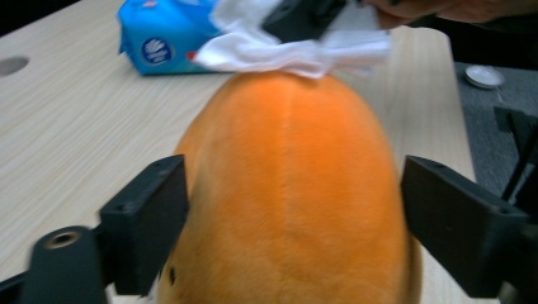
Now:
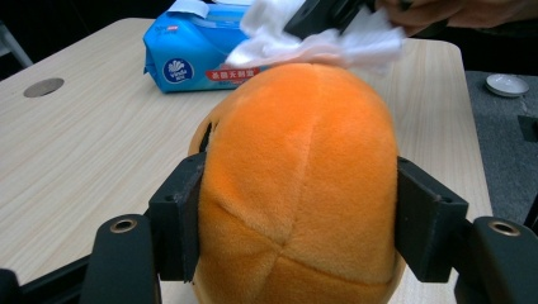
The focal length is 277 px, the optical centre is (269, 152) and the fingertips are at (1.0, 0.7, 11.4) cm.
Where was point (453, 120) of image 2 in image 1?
[441, 111]
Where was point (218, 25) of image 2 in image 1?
[201, 3]
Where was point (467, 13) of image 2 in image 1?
[459, 7]
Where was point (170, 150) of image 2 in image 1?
[148, 137]
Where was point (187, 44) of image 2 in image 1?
[166, 23]
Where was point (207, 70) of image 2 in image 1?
[188, 51]
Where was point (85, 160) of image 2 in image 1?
[54, 146]
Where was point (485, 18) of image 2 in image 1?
[476, 13]
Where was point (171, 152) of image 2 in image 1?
[149, 139]
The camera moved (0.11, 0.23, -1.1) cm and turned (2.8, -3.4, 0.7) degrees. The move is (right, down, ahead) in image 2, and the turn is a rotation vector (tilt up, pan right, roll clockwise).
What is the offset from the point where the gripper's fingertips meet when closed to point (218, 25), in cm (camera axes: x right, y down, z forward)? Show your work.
Match in image 1: (201, 3)
Lens distortion: small
With the camera's turn undone = (201, 3) rotated by (-2.8, 3.4, -0.7) degrees = (218, 22)
Parallax in y = 22 - 25 = -3 px, too small to triangulate
Depth by eye ~ 29.9 cm
Right of the camera = (x - centre x) * depth / focal length = (218 - 269) * 29.9 / 277 = -5.5 cm
Down from the camera = (y - centre y) * depth / focal length = (25 - 152) * 29.9 / 277 = -13.7 cm
Offset = (right, down, depth) - fingertips = (-5.5, -13.7, 29.9) - (1.0, 0.7, 11.4) = (-6.5, -14.4, 18.5) cm
Between the fingers? no
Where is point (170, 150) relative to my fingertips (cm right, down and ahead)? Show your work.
Match in image 1: (148, 137)
Lens distortion: small
With the camera's turn undone = (148, 137) rotated by (-2.8, 3.4, -0.7) degrees = (167, 152)
Parallax in x = 167 - 170 = -3 px, too small to triangulate
Depth by eye ~ 26.4 cm
Right of the camera = (x - centre x) * depth / focal length = (170 - 269) * 26.4 / 277 = -9.4 cm
Down from the camera = (y - centre y) * depth / focal length = (150 - 152) * 26.4 / 277 = -0.2 cm
Offset = (right, down, depth) - fingertips = (-9.4, -0.2, 26.4) - (1.0, 0.7, 11.4) = (-10.4, -0.9, 15.0) cm
Between the fingers? no
